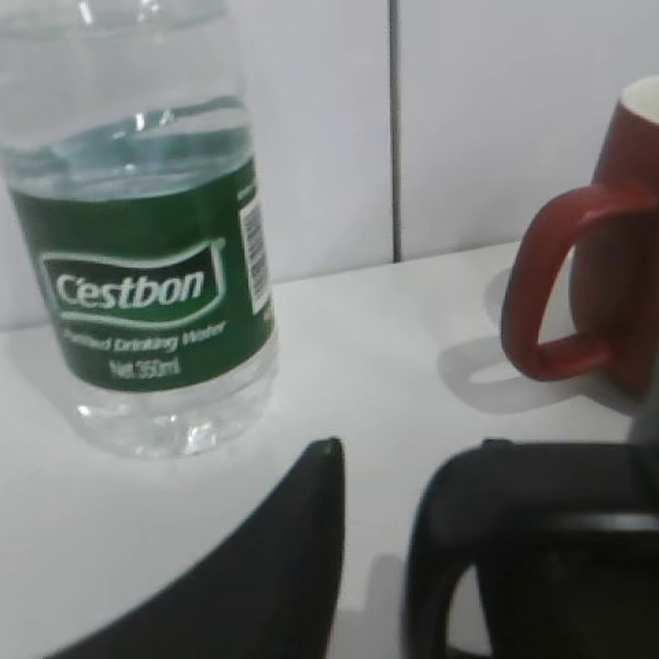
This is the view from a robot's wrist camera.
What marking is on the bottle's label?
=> It has the word C'estbon in white letters on green.
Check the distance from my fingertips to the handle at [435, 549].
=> I estimate 36 mm.
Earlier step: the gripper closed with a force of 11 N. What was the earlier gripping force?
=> 11 N
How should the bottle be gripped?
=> Gently, without crushing the plastic
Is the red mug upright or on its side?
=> Upright
